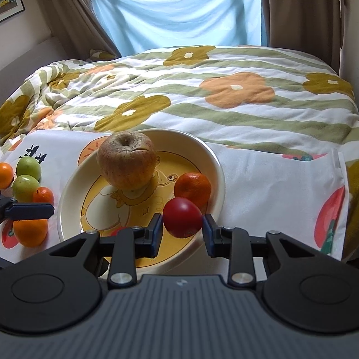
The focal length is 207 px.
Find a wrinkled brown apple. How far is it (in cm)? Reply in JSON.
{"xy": [126, 160], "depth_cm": 20.8}
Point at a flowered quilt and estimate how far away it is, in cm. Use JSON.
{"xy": [206, 91], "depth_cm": 72.2}
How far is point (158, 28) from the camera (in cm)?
129.0
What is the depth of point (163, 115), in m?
0.657
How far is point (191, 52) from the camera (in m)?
1.010
